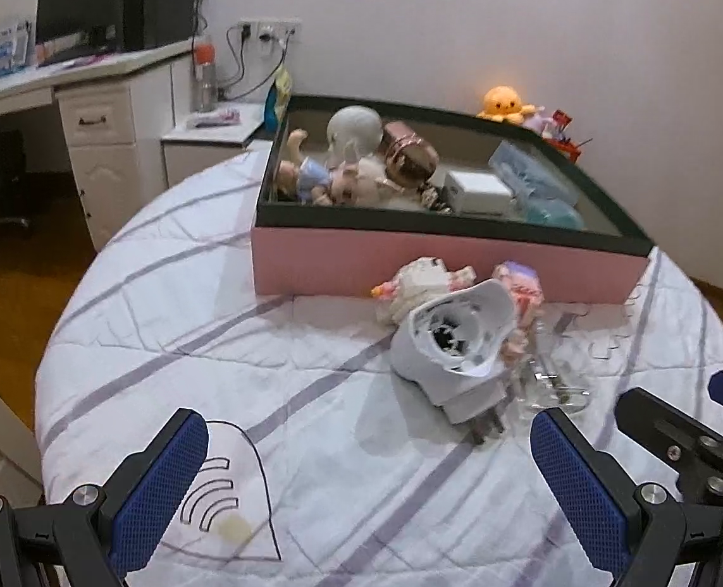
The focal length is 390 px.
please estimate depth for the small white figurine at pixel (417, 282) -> Around 7.5 in.
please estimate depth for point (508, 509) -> Around 5.5 in.
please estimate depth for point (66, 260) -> Around 47.7 in.
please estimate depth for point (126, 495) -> Around 2.5 in.
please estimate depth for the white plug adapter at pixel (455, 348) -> Around 7.0 in.
